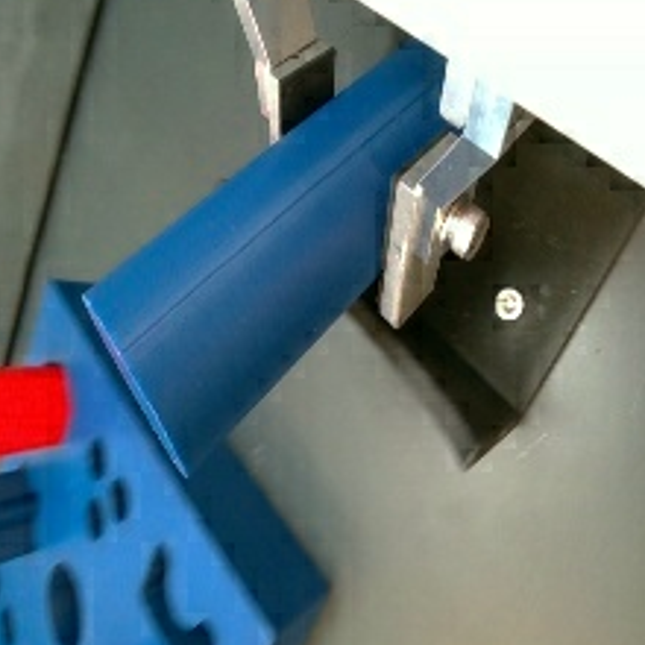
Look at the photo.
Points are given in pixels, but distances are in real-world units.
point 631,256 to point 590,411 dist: 0.046 metres
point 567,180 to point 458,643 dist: 0.152 metres
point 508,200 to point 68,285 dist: 0.272 metres
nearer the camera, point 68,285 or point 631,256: point 631,256
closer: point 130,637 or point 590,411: point 590,411
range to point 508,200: 0.186 metres
